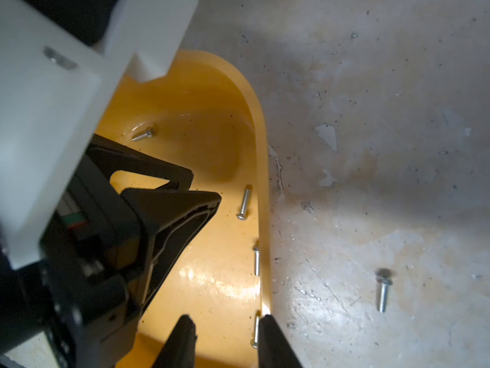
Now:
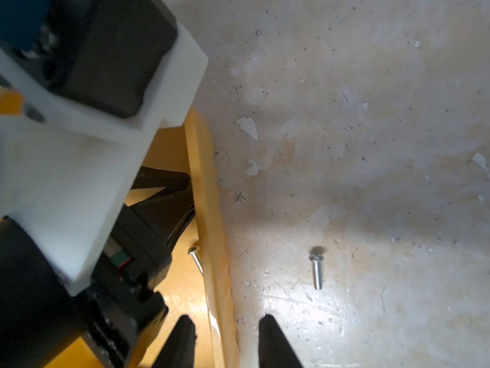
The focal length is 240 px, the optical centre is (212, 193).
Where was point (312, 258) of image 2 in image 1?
[381, 280]
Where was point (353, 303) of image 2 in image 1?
[416, 332]
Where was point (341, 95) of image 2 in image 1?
[441, 116]
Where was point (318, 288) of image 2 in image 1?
[381, 310]
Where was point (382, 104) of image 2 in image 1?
[489, 132]
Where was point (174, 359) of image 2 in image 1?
on the gripper
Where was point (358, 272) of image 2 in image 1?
[427, 302]
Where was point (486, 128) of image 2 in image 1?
out of view
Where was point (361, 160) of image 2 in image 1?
[452, 189]
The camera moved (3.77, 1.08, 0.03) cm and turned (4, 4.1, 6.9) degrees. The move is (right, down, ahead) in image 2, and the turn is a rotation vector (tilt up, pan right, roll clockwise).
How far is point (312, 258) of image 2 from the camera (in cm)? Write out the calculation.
Same point in image 1: (381, 280)
Lens distortion: small, but non-square pixels can throw off triangulation
Depth ≈ 16.1 cm
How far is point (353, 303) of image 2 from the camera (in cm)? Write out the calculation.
Same point in image 1: (416, 332)
Lens distortion: small, but non-square pixels can throw off triangulation
Depth ≈ 16.0 cm
